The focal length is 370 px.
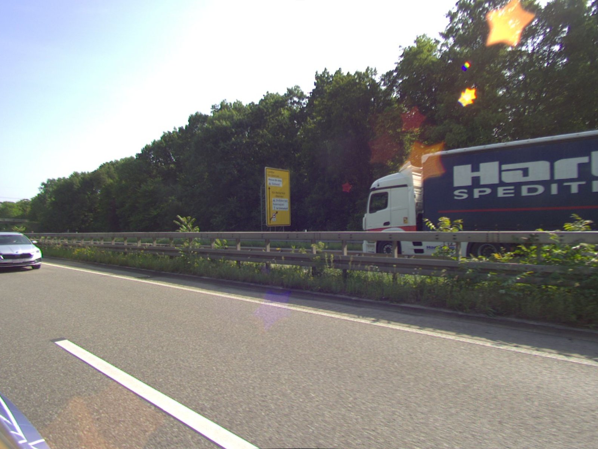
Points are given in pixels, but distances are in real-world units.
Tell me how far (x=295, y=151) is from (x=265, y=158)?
8.46m

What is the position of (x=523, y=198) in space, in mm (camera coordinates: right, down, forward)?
(7107, -799, 11761)

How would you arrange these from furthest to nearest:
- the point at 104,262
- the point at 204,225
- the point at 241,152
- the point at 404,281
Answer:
the point at 204,225 → the point at 241,152 → the point at 104,262 → the point at 404,281

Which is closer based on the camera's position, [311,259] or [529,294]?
[529,294]

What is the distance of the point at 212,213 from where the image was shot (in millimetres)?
65769

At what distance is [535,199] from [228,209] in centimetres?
5622

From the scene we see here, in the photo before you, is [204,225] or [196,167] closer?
[196,167]

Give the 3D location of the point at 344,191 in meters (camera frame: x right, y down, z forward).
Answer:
(5.26, -3.75, 43.16)

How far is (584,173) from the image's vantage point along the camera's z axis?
10743 mm

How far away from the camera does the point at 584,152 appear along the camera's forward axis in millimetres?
10747

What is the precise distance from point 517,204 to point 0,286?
15314mm

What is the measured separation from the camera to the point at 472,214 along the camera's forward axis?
42.5 feet

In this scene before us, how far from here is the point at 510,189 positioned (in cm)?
1205

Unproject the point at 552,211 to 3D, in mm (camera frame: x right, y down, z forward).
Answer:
(7686, -385, 11250)

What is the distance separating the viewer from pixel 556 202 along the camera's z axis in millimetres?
11192

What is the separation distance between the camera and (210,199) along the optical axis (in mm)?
64986

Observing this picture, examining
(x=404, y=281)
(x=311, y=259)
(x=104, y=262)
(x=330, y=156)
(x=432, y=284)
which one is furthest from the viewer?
(x=330, y=156)

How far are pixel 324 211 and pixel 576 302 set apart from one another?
128 ft

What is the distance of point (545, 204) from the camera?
11.4 m

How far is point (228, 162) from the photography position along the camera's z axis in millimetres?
64551

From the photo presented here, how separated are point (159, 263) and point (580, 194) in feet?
43.0

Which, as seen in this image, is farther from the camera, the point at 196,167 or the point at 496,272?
the point at 196,167

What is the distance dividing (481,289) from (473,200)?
24.7 feet
